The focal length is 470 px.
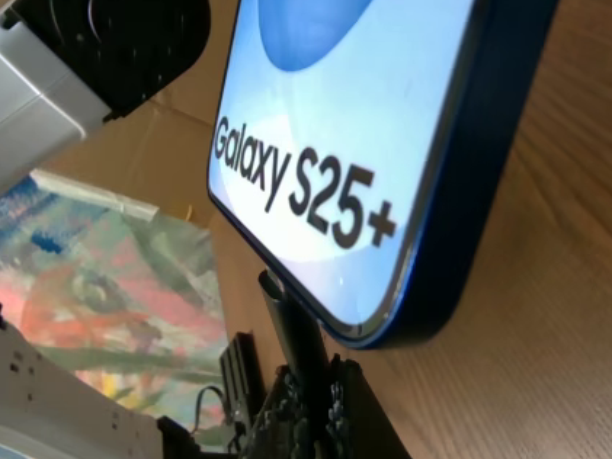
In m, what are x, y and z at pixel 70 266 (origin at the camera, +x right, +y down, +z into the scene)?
(-0.512, 0.081, 1.021)

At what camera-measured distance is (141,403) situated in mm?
1324

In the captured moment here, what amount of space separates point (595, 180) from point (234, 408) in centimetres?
47.9

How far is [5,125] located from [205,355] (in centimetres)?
114.9

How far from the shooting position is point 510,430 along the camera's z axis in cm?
31.5

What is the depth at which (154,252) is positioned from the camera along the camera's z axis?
1046mm

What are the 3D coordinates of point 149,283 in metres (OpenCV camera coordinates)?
(-0.365, 0.127, 1.095)

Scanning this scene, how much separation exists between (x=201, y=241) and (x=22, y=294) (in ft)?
1.346

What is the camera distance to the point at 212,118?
0.887m

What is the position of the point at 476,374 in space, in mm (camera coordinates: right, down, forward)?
(127, 108, 351)

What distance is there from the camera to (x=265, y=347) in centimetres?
63.3

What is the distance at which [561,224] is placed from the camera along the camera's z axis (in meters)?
0.329

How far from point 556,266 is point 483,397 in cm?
10.7

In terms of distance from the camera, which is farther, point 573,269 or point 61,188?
point 61,188

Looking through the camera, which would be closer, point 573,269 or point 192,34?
point 192,34

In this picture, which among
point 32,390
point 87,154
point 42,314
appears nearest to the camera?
point 32,390

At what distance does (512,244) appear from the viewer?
1.171 feet

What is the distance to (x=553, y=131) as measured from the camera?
14.06 inches

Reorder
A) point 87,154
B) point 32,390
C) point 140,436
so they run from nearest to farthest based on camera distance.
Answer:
1. point 32,390
2. point 140,436
3. point 87,154

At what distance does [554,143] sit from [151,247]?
34.21 inches

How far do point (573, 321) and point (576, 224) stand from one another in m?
0.067

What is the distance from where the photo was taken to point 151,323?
1167 millimetres

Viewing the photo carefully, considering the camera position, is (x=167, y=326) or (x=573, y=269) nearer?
(x=573, y=269)
